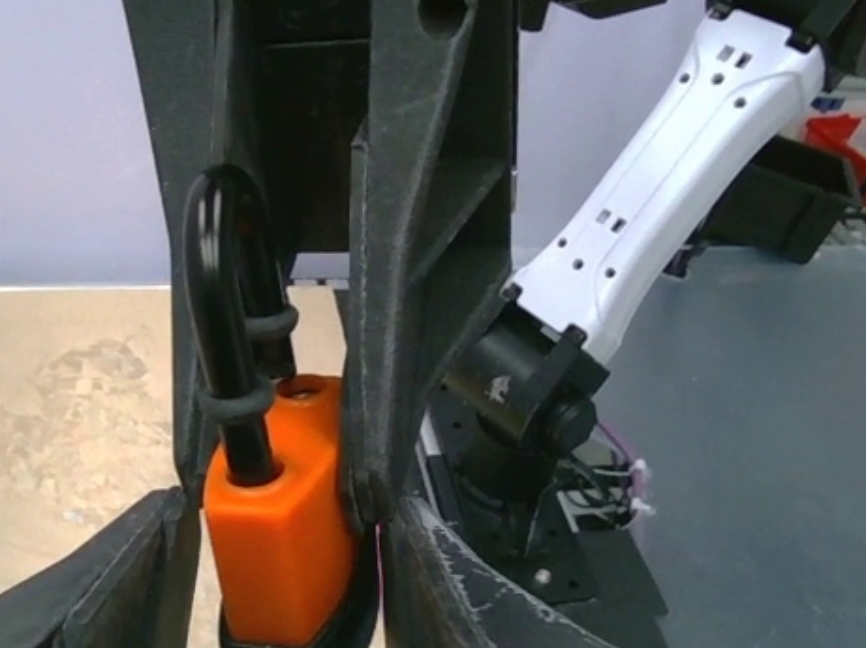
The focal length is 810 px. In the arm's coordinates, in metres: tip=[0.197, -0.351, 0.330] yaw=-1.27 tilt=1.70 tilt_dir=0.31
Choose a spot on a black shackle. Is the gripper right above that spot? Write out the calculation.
Black shackle: pixel (231, 228)
Going straight down, the gripper lands at: (286, 513)
Offset right in the image ≈ -0.009 m
Offset up in the image ≈ -0.001 m
Image right, in the arm's axes = (cos(yaw), sin(yaw)) = (cos(-1.27), sin(-1.27)) = (0.296, -0.955)
Image up, in the arm's axes = (-sin(yaw), cos(yaw)) = (0.955, 0.296)
Move = offset right × image right + offset up × image up = -0.009 × (0.296, -0.955) + (-0.001) × (0.955, 0.296) = (-0.004, 0.008) m
Goal = tip + move = (0.197, -0.351) + (-0.004, 0.008) = (0.193, -0.343) m
Distance to move = √((-0.004)² + 0.008²) = 0.009 m
Lined up (within 0.02 m)? 0.009 < 0.02, so yes
